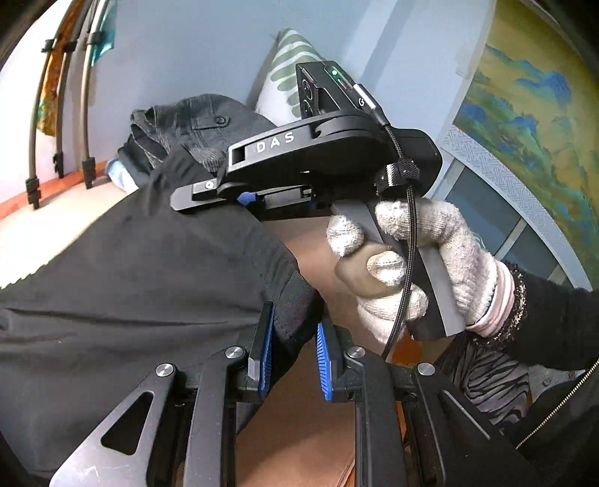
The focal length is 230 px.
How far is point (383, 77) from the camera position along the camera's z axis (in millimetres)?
1001

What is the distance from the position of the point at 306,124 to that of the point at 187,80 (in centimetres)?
51.6

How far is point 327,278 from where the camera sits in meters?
0.311

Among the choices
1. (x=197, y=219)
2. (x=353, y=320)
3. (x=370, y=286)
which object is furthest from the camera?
(x=353, y=320)

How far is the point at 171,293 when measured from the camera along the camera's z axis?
127mm

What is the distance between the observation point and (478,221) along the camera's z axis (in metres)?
1.073

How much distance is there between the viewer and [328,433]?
149 millimetres

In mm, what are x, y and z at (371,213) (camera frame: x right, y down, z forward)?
(45, -21, 130)

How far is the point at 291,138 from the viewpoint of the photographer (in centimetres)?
9.7

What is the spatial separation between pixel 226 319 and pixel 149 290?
55mm

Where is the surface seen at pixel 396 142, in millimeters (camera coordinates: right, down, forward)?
(52, -54, 101)

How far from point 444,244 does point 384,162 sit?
0.063m

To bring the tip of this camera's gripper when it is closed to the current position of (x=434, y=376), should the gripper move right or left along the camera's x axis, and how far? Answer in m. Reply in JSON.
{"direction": "right", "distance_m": 0.047}

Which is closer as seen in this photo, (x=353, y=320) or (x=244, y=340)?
(x=244, y=340)

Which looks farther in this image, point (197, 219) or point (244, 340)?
point (197, 219)

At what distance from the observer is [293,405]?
0.163 metres

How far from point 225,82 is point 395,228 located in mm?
626

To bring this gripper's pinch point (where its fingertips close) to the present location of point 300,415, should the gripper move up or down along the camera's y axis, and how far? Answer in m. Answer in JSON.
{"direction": "down", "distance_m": 0.105}

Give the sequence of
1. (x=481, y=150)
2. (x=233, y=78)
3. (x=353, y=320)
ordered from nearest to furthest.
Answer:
1. (x=353, y=320)
2. (x=233, y=78)
3. (x=481, y=150)

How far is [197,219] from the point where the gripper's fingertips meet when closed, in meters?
0.092

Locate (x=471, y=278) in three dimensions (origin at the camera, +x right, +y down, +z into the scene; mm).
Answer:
(113, 19, 116)

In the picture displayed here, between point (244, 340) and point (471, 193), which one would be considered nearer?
point (244, 340)

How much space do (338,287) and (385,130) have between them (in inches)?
9.20

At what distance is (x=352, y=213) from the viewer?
130 mm

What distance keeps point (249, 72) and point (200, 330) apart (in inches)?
27.45

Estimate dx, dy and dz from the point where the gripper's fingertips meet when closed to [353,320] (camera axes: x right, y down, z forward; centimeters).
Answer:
(7.2, 5.3, 13.7)

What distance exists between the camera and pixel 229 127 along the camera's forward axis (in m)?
0.320
